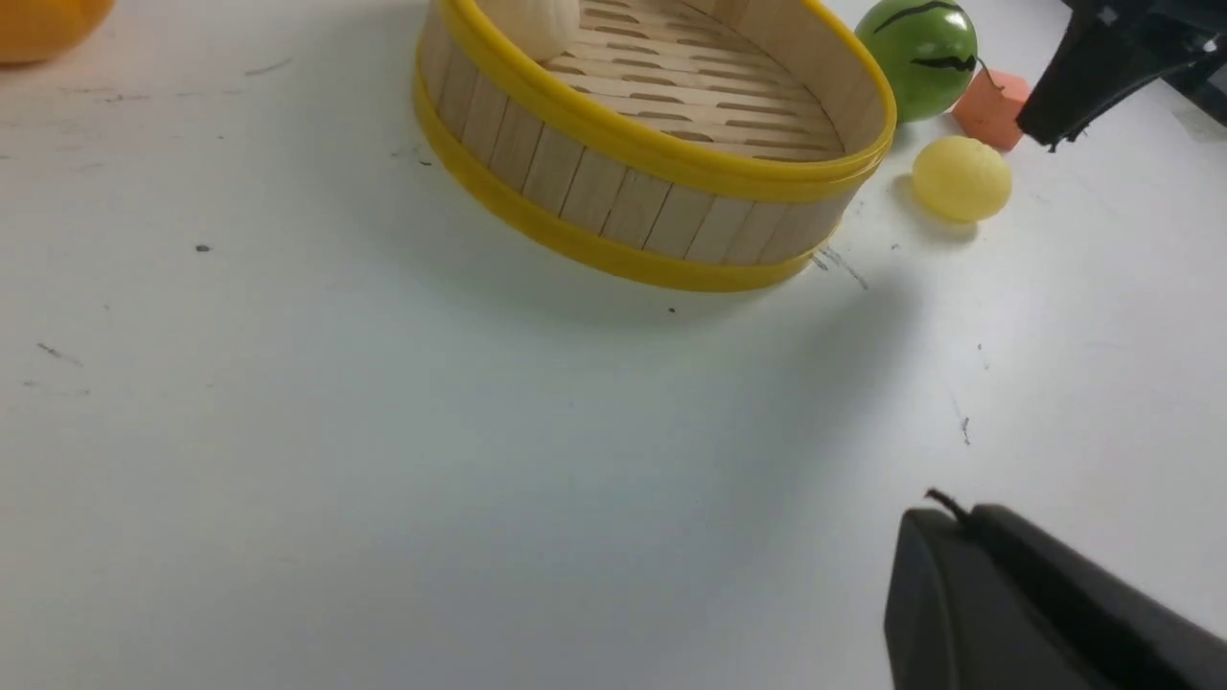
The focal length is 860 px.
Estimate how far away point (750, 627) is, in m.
0.278
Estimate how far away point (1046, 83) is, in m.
0.407
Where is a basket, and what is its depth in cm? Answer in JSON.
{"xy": [613, 205], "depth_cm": 35.2}
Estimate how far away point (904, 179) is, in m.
0.536
